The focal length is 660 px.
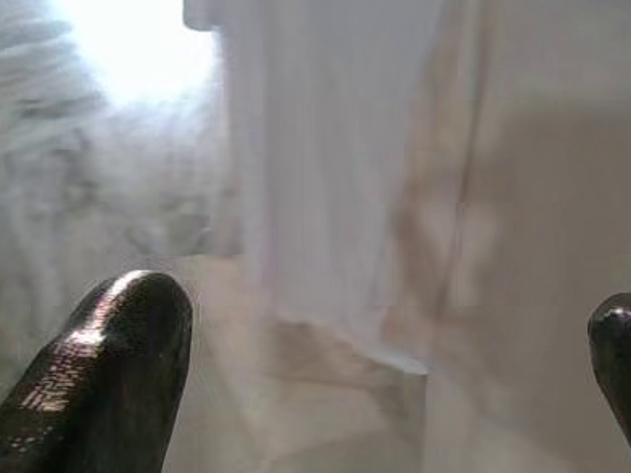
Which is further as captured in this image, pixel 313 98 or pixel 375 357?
pixel 375 357

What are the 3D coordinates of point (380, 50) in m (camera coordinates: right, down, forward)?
(0.065, -0.181, 0.645)

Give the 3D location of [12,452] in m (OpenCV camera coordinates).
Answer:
(-0.028, 0.020, 0.061)

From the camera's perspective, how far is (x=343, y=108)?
2.328 feet

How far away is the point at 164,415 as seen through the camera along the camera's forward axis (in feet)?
0.298

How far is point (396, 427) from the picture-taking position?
0.867 m

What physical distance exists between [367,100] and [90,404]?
0.642 meters

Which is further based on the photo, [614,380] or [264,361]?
[264,361]

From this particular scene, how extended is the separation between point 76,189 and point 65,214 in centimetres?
6.9

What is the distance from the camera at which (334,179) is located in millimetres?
785

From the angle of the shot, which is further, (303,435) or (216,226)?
(216,226)

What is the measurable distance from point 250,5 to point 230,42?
5.9 centimetres

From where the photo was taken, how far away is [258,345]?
3.172 ft

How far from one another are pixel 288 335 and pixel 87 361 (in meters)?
0.911

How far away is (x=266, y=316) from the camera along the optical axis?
1.003 m

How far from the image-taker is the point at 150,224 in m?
1.164

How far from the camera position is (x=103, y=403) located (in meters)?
0.070
